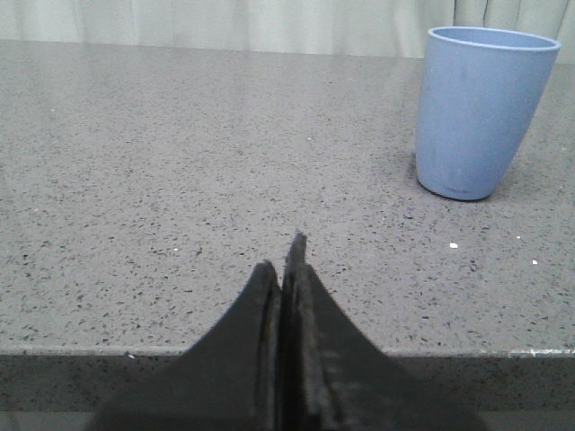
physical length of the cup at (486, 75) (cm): 12.0
